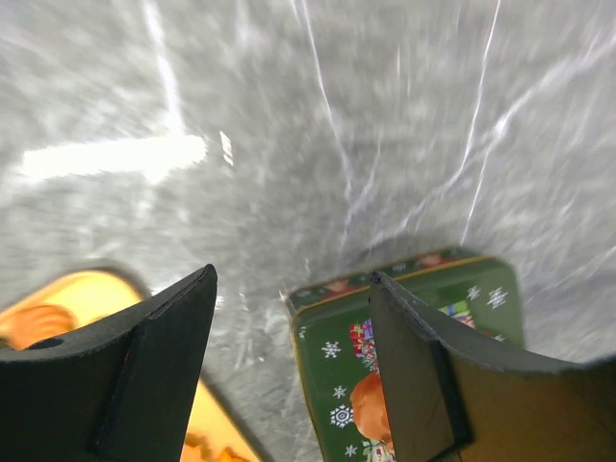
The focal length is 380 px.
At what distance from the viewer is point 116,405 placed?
0.244 ft

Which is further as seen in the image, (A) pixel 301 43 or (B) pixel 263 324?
(B) pixel 263 324

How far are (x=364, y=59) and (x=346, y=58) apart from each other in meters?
0.01

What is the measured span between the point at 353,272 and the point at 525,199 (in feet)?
0.56

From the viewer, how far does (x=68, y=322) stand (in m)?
0.27

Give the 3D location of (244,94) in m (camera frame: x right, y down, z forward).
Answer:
(-0.046, -0.102, 0.277)

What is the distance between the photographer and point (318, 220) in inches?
12.00

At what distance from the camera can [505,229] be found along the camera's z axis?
33.9cm

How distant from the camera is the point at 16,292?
272 mm

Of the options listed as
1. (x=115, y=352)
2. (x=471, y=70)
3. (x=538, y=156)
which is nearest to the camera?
(x=115, y=352)

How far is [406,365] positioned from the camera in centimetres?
9.5

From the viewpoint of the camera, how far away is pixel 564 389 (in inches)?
1.65

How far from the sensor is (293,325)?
26.2cm

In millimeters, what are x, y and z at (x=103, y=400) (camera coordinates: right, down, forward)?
(-38, 31, 69)

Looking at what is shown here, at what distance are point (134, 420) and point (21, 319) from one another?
248 mm

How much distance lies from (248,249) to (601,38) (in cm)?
35.1

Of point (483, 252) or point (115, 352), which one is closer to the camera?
point (115, 352)

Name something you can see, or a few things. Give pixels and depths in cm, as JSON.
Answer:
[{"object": "tin", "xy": [337, 375], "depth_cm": 26.3}]
